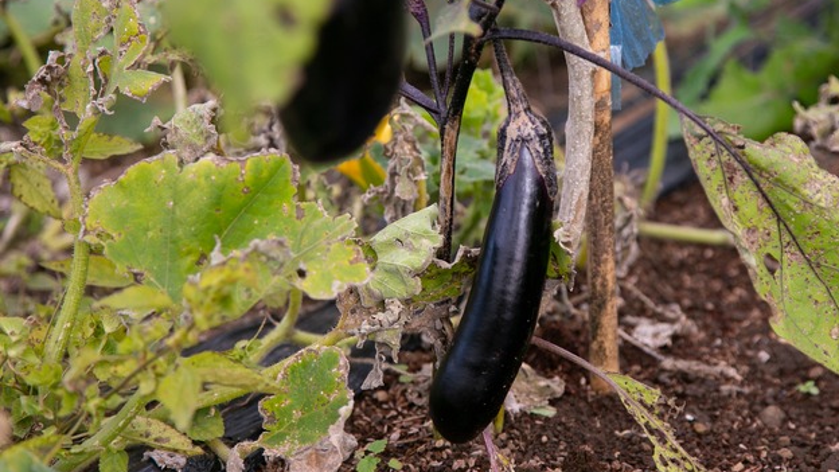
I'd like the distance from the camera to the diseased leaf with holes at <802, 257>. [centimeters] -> 93.5 cm
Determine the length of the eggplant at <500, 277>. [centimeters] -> 22.2 cm
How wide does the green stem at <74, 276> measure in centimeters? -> 1.0 cm
